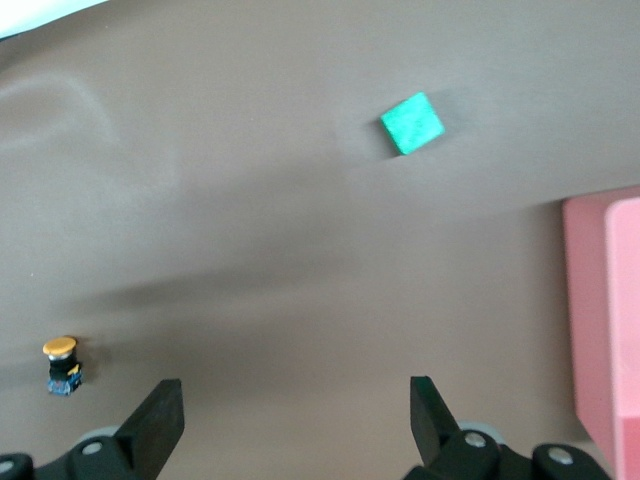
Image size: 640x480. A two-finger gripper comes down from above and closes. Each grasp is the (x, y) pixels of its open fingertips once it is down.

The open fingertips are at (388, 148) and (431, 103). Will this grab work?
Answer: Yes

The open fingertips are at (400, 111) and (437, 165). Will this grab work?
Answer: No

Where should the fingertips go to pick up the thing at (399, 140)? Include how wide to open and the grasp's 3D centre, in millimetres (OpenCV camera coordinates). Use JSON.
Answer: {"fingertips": [[381, 143], [437, 107]], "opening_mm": 71, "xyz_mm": [96, -129, 428]}

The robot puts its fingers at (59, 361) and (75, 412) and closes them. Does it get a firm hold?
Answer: No

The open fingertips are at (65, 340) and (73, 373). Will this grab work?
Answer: No

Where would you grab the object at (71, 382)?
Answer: [[50, 336], [82, 388]]

